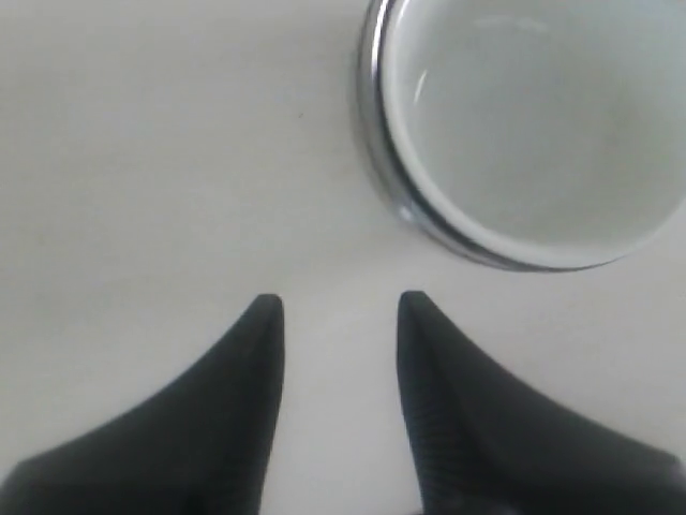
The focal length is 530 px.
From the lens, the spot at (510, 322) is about 27.4 cm away.
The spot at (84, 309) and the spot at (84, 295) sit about 0.6 cm from each other.
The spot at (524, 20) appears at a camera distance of 27.0 cm.
